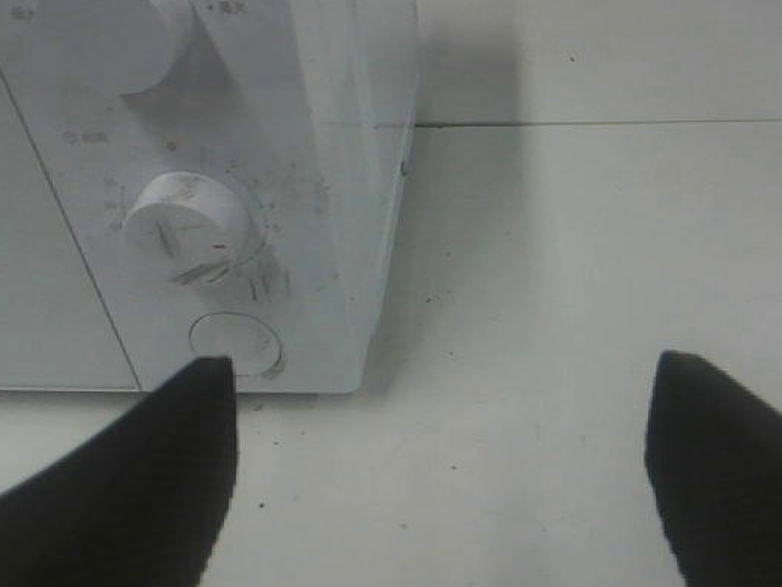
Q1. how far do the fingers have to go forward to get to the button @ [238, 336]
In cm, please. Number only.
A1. 15.5

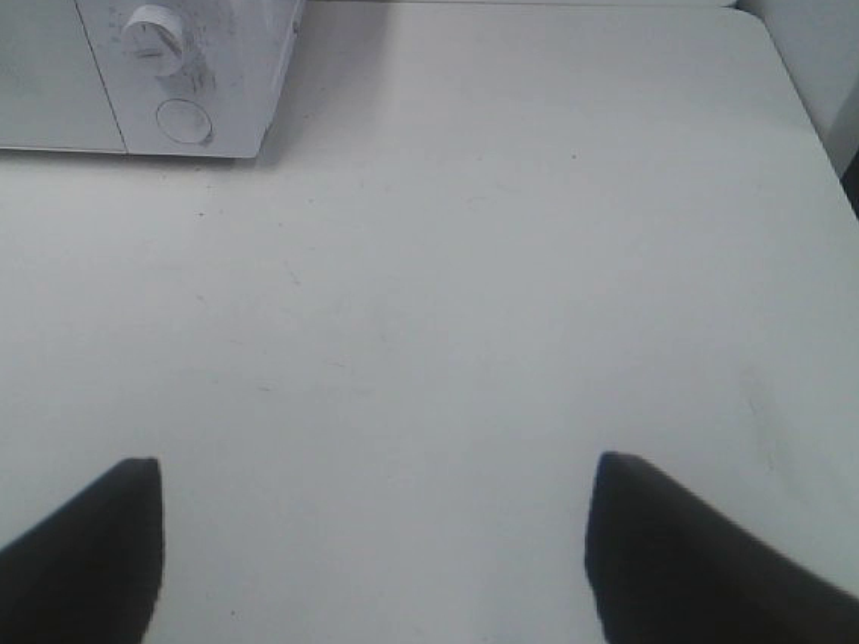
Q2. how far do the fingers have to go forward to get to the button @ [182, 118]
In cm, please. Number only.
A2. 41.9

